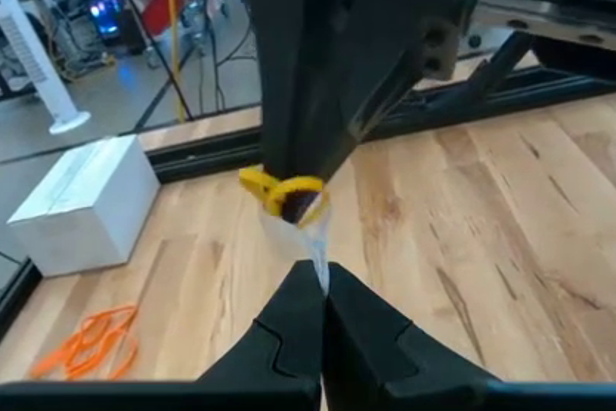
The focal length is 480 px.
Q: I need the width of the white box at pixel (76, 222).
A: Around 17.2 cm, I'd say.
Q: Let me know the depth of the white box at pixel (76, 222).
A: The white box at pixel (76, 222) sits about 48.1 cm away.
